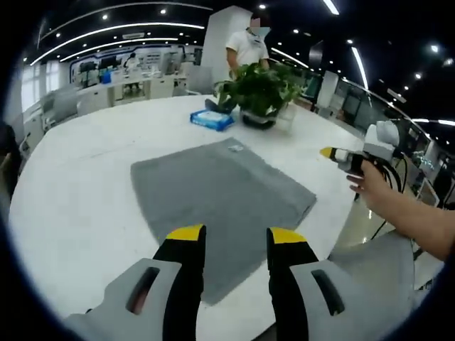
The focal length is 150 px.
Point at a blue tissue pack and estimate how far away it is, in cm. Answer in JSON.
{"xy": [215, 121], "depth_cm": 57.3}
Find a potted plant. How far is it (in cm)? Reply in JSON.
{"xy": [263, 92], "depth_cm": 54.2}
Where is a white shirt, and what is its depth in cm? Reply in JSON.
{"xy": [250, 47], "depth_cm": 124.1}
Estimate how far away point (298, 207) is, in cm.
31.9
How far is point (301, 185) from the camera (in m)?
0.39
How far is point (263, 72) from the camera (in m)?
0.52
